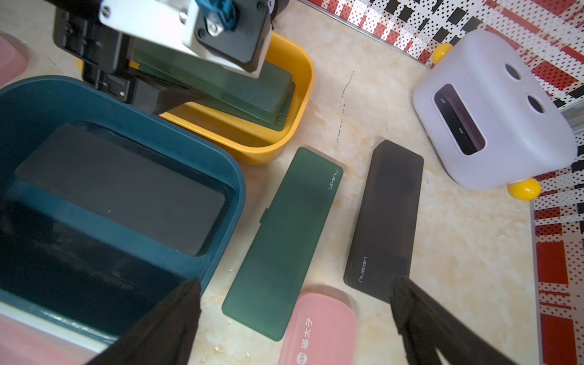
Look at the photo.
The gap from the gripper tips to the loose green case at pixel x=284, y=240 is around 0.142 metres.
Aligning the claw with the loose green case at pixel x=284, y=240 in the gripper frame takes 0.012 metres left and 0.076 metres down.
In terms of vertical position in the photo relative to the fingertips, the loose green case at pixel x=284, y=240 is further up.
